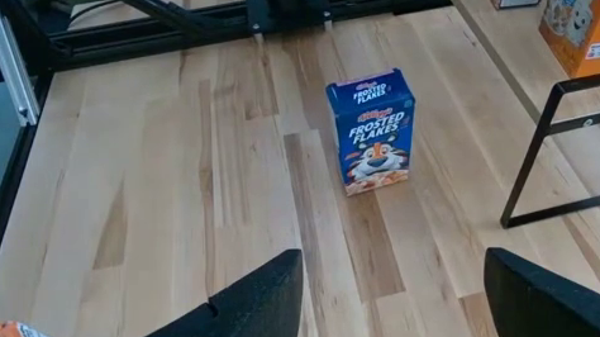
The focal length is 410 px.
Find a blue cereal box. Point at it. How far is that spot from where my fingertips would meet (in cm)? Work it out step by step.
Where the fingertips would meet: pixel (399, 265), depth: about 10.9 cm
Blue cereal box: pixel (372, 99), depth: about 36.0 cm
Ahead = object depth - fingertip depth = 36.0 - 10.9 = 25.1 cm
Right of the fingertips: about 0.1 cm
Down from the fingertips: about -10.2 cm
Distance = sqrt(ahead^2 + right^2 + down^2) = sqrt(25.1^2 + 0.1^2 + (-10.2)^2) = 27.1 cm
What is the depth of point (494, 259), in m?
0.10
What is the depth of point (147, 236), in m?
0.43
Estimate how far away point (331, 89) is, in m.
0.37
